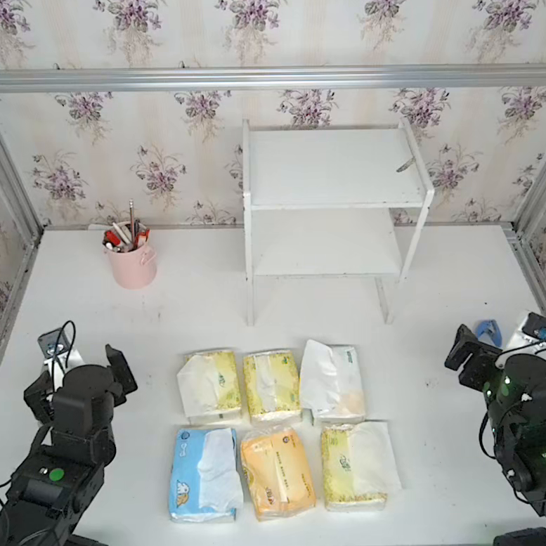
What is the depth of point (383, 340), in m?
1.04
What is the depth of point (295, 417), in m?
0.90
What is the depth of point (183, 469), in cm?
81.4
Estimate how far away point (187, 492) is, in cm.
79.0
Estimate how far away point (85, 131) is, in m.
1.07
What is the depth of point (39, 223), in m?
1.24
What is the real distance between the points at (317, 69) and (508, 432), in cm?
71.8
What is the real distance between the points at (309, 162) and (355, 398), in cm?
41.4
